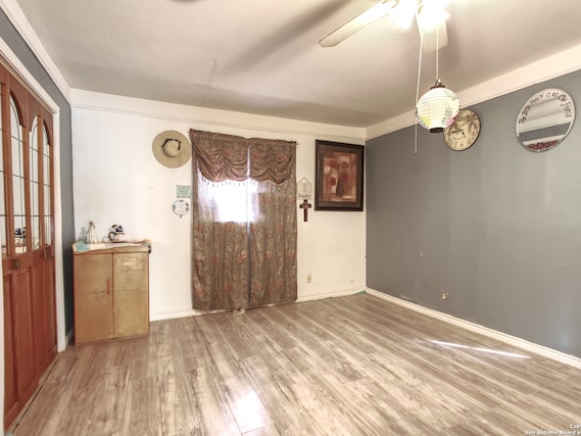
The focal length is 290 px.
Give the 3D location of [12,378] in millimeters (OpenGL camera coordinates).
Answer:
(-1564, -903, -1617)

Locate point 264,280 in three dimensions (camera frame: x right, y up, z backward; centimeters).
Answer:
(-33, -80, -373)

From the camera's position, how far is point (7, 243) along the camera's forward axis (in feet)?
5.26

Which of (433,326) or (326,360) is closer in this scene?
(326,360)

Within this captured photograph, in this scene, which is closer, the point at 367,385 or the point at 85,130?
the point at 367,385

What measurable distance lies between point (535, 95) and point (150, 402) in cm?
374

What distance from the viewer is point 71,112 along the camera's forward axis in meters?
2.93

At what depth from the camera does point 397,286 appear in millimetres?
3865

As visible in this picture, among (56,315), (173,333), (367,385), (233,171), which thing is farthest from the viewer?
(233,171)

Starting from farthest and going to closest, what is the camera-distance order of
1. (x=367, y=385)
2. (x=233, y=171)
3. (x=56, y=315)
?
(x=233, y=171)
(x=56, y=315)
(x=367, y=385)

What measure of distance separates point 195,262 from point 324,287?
1.86m

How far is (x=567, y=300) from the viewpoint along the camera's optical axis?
234 centimetres

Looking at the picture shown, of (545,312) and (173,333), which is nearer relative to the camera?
(545,312)

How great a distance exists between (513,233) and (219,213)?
2991 mm

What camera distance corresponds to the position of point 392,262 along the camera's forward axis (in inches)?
156

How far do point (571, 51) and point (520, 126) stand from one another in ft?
1.92

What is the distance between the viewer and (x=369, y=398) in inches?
74.4

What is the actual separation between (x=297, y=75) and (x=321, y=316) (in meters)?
2.59

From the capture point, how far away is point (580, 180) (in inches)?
89.6

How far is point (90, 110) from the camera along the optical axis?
300 cm

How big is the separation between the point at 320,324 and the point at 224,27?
9.31 feet

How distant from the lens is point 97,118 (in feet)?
9.92

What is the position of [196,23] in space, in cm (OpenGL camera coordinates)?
(-62, 128, -192)
